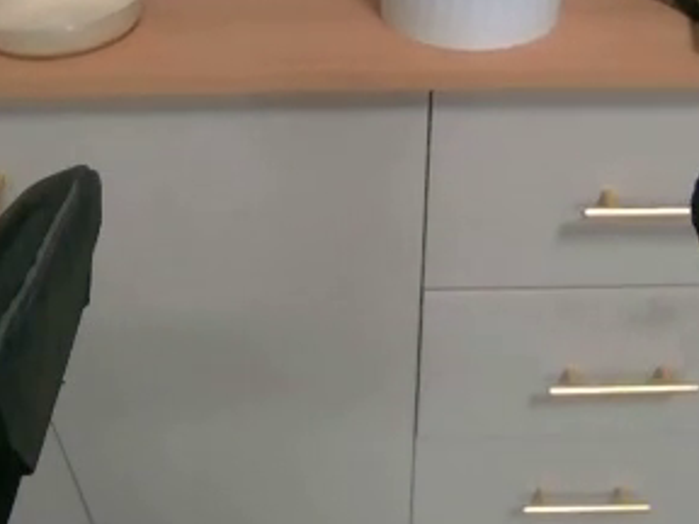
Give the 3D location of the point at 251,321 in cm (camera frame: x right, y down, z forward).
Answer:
(-9.0, 5.4, 74.3)

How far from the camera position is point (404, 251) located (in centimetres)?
68.1

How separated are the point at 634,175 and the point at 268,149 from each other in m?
0.289

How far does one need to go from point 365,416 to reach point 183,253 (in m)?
0.270

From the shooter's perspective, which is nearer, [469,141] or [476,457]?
[469,141]

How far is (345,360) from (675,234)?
1.048 ft

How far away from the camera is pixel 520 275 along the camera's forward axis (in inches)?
27.53

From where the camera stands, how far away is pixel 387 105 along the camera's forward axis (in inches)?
22.92

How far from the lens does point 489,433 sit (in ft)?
2.773

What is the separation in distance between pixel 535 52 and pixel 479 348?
0.995 feet

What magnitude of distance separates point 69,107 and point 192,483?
1.644 feet

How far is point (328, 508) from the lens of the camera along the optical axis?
0.949m

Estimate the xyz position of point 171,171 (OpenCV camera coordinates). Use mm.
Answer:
(-141, -73, 627)

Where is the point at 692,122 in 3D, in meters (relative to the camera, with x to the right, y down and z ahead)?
(0.259, -0.106, 0.594)

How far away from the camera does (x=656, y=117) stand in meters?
0.590

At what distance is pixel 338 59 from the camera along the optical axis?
55.0 centimetres

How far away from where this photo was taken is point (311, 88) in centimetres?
54.6

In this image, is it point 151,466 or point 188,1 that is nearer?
point 188,1

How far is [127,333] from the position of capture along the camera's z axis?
759mm

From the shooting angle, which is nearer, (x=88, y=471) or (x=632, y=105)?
(x=632, y=105)

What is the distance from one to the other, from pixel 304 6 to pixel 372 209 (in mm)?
173
